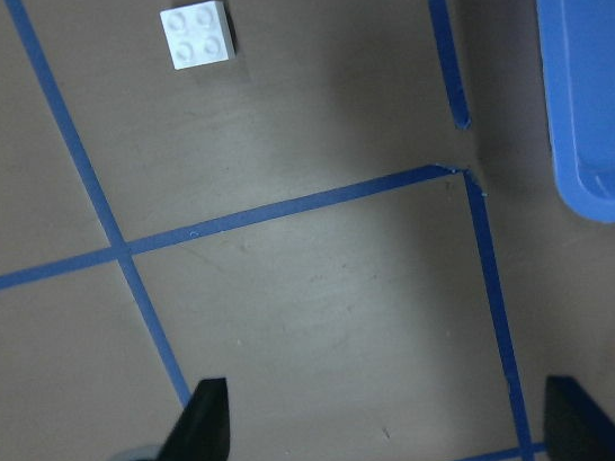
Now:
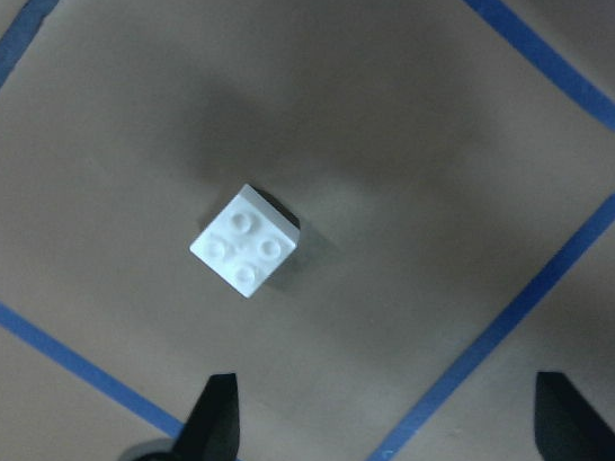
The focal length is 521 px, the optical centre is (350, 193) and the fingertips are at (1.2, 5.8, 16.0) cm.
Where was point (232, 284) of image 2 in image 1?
[172, 54]
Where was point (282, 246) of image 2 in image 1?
[218, 52]
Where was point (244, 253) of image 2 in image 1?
[193, 40]
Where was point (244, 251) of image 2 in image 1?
[193, 39]
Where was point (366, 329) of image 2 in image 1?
[234, 145]
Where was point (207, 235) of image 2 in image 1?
[176, 12]
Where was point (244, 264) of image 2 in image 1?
[187, 46]
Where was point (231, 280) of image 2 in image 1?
[173, 51]
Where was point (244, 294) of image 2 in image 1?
[175, 66]
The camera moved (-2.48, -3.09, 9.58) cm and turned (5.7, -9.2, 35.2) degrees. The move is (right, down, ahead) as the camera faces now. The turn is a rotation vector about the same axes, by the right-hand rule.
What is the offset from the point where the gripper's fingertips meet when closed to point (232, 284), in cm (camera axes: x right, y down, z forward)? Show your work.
Same point in image 1: (172, 54)
Lens distortion: small
Without the rotation = (172, 54) rotated by (-5.7, 9.2, -35.2) degrees = (229, 206)
Parallax in y = 206 - 284 = -78 px
Pixels from centre = 206 - 193 = 13 px
Depth = (focal length · move down - pixels from centre · move ahead) / parallax = (521 · (-3.09) - 13 · 9.58) / (-78) = (-1609.89 - 124.54) / (-78) = -1734.43 / (-78) = 22.2 cm
Right of the camera = (x - centre x) · depth / focal length = (232 - 350) · 22.2 / 521 = -5.0 cm
Down from the camera = (y - centre y) · depth / focal length = (284 - 193) · 22.2 / 521 = 3.9 cm
Offset = (right, down, depth) - fingertips = (-5.0, 3.9, 22.2) - (1.2, 5.8, 16.0) = (-6.2, -1.9, 6.2) cm
Between the fingers? no
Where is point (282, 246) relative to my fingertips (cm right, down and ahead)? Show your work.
Same point in image 1: (218, 52)
Lens distortion: small
Without the rotation = (218, 52) rotated by (-5.7, 9.2, -35.2) degrees = (262, 179)
Parallax in y = 179 - 246 = -67 px
Pixels from centre = 179 - 193 = -14 px
Depth = (focal length · move down - pixels from centre · move ahead) / parallax = (521 · (-3.09) - (-14) · 9.58) / (-67) = (-1609.89 - (-134.12)) / (-67) = -1475.77 / (-67) = 22.0 cm
Right of the camera = (x - centre x) · depth / focal length = (282 - 350) · 22.0 / 521 = -2.9 cm
Down from the camera = (y - centre y) · depth / focal length = (246 - 193) · 22.0 / 521 = 2.2 cm
Offset = (right, down, depth) - fingertips = (-2.9, 2.2, 22.0) - (1.2, 5.8, 16.0) = (-4.1, -3.6, 6.0) cm
Between the fingers? no
